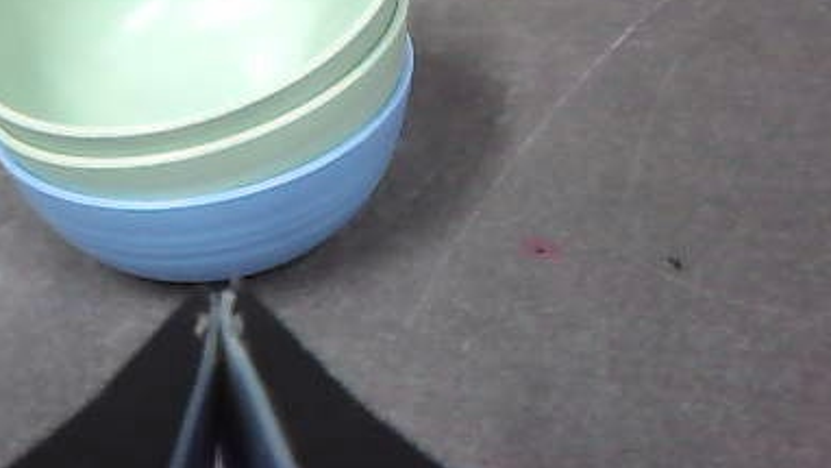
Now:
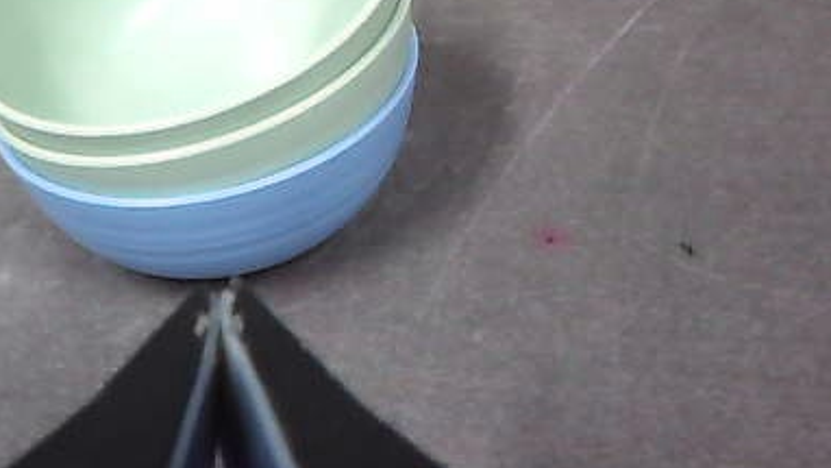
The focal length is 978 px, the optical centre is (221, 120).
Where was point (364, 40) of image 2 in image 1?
[360, 48]
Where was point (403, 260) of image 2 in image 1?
[393, 268]
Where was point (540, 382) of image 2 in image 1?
[527, 392]
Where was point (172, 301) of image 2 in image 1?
[164, 303]
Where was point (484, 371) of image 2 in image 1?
[472, 380]
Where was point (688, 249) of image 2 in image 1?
[676, 263]
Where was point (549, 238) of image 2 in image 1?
[538, 249]
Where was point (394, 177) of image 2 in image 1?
[386, 185]
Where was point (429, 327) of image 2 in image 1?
[418, 335]
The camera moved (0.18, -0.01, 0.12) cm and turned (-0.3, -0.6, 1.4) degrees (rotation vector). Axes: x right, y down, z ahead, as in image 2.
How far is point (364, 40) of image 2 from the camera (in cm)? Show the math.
In image 1: (360, 48)
Lens distortion: small
With the camera's turn undone = (360, 48) rotated by (0.3, 0.6, -1.4) degrees = (369, 39)
Disparity in x = 369 - 364 = 5 px, too small to triangulate
Depth: about 26.0 cm
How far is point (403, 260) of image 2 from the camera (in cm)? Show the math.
In image 1: (393, 268)
Lens distortion: small
With the camera's turn undone = (393, 268) rotated by (0.3, 0.6, -1.4) degrees = (407, 259)
Disparity in x = 407 - 403 = 4 px, too small to triangulate
Depth: about 30.3 cm
